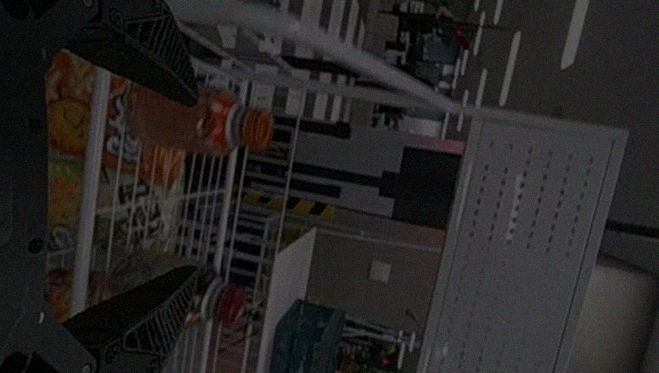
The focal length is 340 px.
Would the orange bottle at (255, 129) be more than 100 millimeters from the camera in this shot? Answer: yes
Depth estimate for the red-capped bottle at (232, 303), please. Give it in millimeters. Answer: 324 millimeters
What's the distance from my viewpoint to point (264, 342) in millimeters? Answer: 1273 millimeters
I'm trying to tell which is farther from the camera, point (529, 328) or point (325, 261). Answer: point (325, 261)
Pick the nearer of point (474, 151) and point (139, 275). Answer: point (139, 275)
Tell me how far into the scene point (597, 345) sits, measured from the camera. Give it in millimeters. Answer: 1928 millimeters
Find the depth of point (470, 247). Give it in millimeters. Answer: 469 millimeters
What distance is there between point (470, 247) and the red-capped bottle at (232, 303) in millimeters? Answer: 326 millimeters
